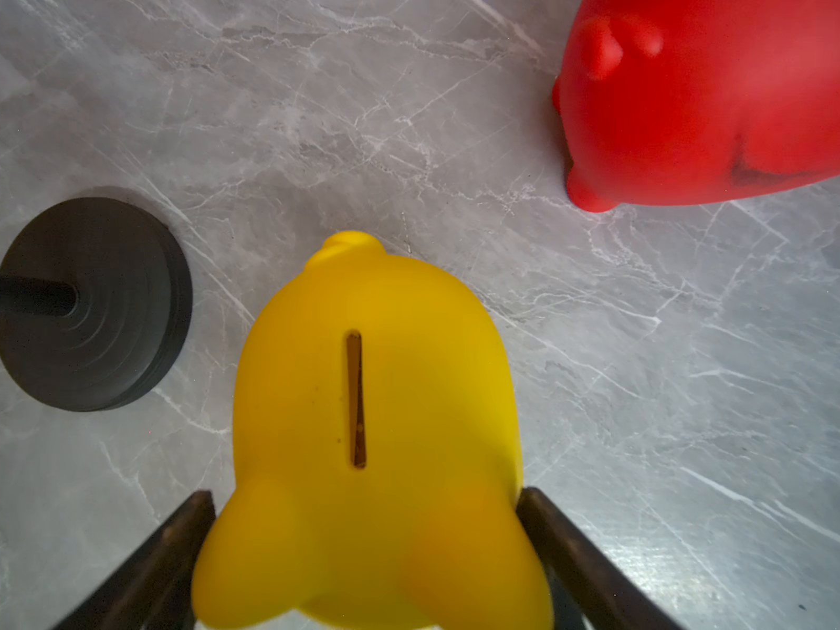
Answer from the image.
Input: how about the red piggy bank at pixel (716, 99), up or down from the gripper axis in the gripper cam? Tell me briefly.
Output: Up from the camera's view.
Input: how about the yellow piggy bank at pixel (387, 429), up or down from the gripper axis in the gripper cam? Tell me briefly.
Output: Up from the camera's view.
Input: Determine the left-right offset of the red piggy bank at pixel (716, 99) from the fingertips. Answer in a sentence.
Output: It comes to 10 centimetres right.
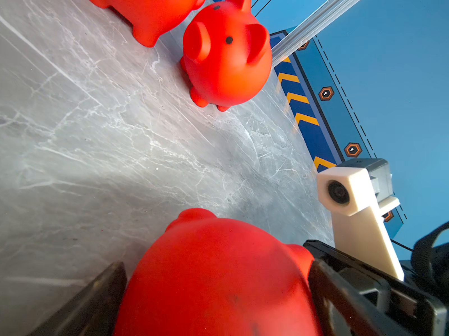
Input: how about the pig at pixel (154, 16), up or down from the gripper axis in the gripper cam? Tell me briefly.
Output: Up from the camera's view.
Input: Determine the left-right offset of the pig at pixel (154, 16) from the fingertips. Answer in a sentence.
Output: It comes to 6 centimetres left.
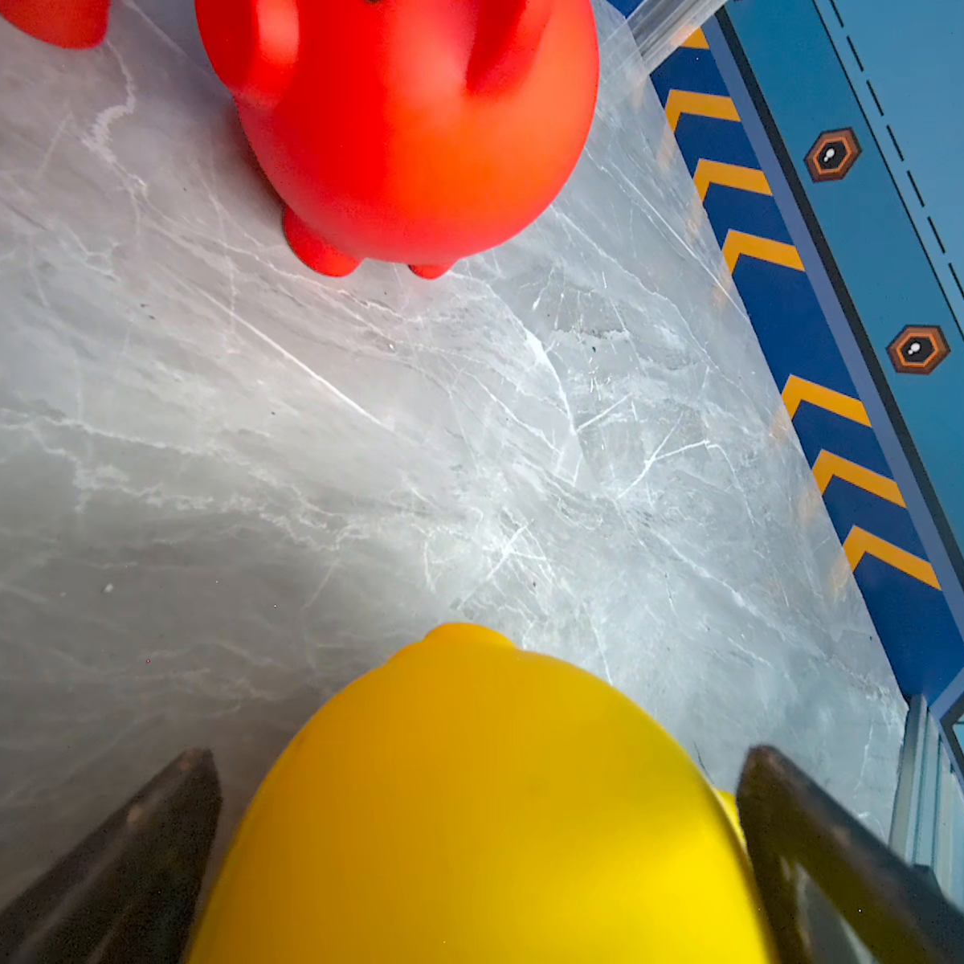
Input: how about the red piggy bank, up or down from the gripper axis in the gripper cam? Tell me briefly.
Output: Up from the camera's view.
